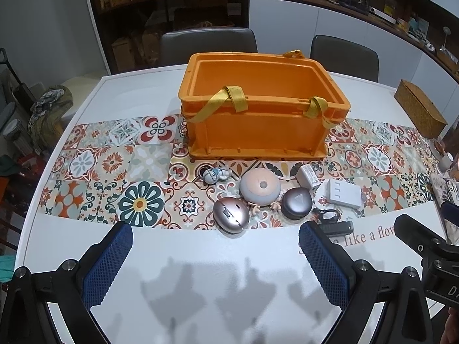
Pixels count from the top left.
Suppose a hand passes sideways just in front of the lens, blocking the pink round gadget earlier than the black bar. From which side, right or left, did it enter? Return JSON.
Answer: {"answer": "left"}
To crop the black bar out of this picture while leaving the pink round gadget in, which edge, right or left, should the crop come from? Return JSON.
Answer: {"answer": "right"}
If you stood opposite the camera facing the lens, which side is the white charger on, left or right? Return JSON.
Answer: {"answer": "left"}
